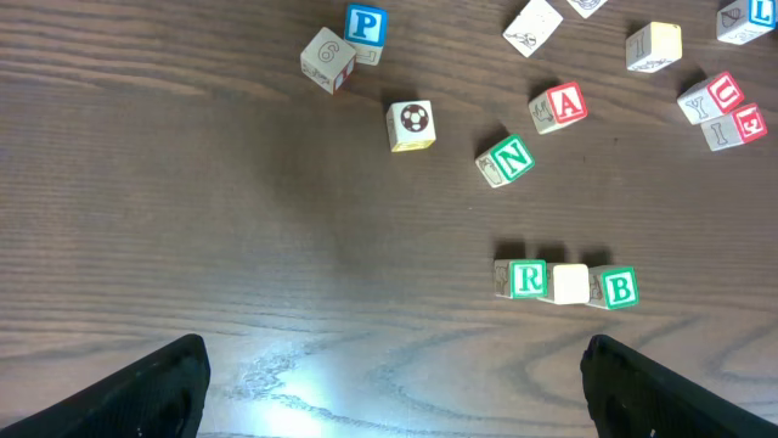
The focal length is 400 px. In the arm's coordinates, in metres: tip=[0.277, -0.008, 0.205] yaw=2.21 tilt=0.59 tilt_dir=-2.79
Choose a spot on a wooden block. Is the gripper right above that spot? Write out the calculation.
Wooden block: at (536, 23)
Going straight down, the gripper lands at: (338, 291)
Gap right in the picture ≈ 0.153 m
Gap up in the picture ≈ 0.215 m
Picture right, in the arm's axes = (cos(yaw), sin(yaw)) = (cos(2.21), sin(2.21)) = (-0.597, 0.803)
Picture up, in the arm's axes = (-sin(yaw), cos(yaw)) = (-0.803, -0.597)
Move = gap right × picture right + gap up × picture up = 0.153 × (-0.597, 0.803) + 0.215 × (-0.803, -0.597) = (-0.264, -0.005) m
Goal = tip + move = (0.277, -0.008) + (-0.264, -0.005) = (0.013, -0.013) m
Length of the move = √((-0.264)² + (-0.005)²) = 0.264 m
Lined up (within 0.02 m)? 0.264 ≥ 0.02, so no
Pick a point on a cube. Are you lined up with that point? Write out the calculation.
Cube: at (366, 18)
Going straight down, the gripper lands at: (338, 291)
Gap right in the picture ≈ 0.014 m
Gap up in the picture ≈ 0.204 m
Picture right, in the arm's axes = (cos(yaw), sin(yaw)) = (cos(2.21), sin(2.21)) = (-0.597, 0.803)
Picture up, in the arm's axes = (-sin(yaw), cos(yaw)) = (-0.803, -0.597)
Move = gap right × picture right + gap up × picture up = 0.014 × (-0.597, 0.803) + 0.204 × (-0.803, -0.597) = (-0.172, -0.111) m
Goal = tip + move = (0.277, -0.008) + (-0.172, -0.111) = (0.105, -0.119) m
Length of the move = √((-0.172)² + (-0.111)²) = 0.205 m
Lined up (within 0.02 m)? 0.205 ≥ 0.02, so no
